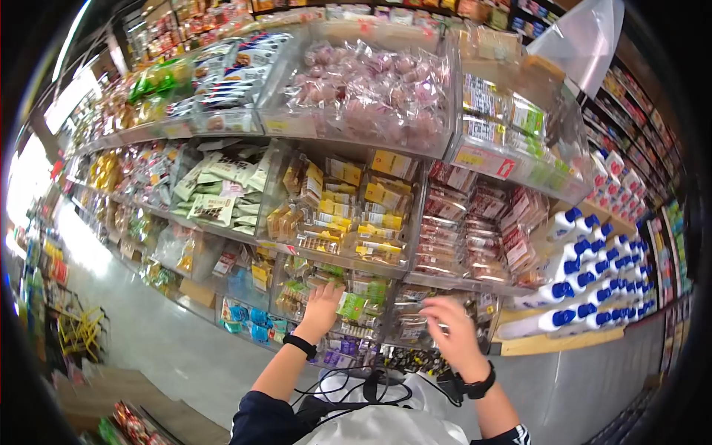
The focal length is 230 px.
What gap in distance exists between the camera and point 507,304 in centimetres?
53.0

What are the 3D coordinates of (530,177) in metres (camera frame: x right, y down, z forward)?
(0.344, -0.098, 0.350)

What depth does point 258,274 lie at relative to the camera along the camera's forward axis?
63.6 centimetres

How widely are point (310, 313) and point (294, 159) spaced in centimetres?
34.7

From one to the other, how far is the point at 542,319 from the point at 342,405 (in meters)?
0.470

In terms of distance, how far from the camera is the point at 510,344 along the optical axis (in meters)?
0.502

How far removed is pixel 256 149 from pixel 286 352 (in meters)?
0.469

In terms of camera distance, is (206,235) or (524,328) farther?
(206,235)

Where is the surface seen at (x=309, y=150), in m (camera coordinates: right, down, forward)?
(-0.117, -0.186, 0.528)

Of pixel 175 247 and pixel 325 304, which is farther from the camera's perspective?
pixel 175 247

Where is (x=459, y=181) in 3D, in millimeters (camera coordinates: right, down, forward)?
(218, -99, 451)

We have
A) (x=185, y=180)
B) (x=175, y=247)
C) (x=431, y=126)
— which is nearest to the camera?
(x=431, y=126)

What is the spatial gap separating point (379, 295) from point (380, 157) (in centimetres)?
33.2

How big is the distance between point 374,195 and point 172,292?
39.26 inches

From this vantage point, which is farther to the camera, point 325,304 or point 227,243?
point 227,243

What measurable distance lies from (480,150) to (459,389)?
1.275 feet

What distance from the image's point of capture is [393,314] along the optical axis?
1.836 ft

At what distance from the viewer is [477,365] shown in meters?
0.271

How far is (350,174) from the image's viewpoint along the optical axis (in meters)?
0.521

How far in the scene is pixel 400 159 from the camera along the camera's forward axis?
1.497 feet

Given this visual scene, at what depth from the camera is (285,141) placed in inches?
19.04

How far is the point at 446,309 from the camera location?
1.010 feet

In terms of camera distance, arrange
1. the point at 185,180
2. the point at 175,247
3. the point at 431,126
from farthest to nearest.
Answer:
the point at 175,247 → the point at 185,180 → the point at 431,126
